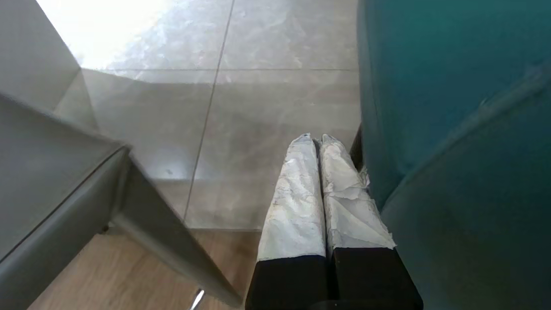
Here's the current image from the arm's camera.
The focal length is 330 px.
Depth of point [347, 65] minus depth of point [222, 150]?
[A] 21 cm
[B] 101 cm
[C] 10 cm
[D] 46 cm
A
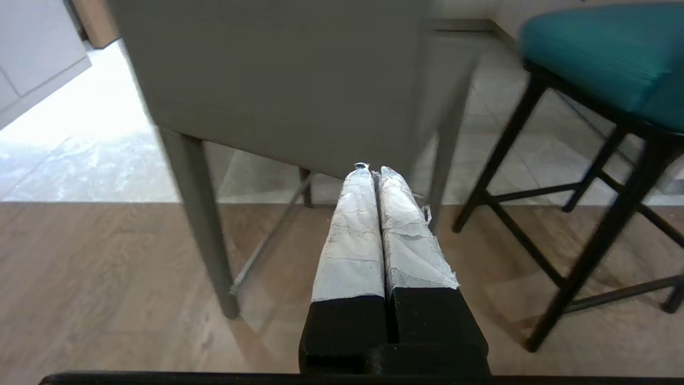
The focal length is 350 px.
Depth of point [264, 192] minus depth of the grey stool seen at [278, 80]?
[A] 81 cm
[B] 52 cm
A
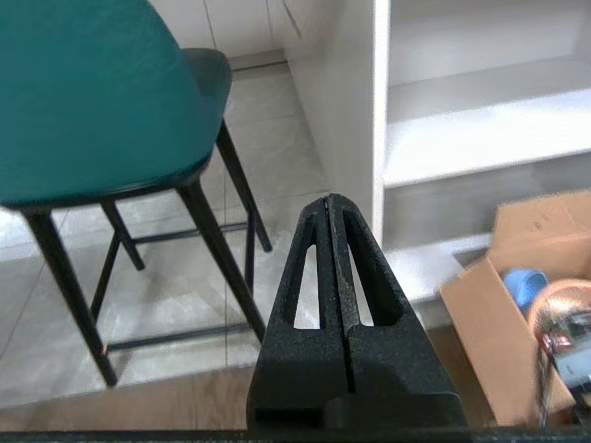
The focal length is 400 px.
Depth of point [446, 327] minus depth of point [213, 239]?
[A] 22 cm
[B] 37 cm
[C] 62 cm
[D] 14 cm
A
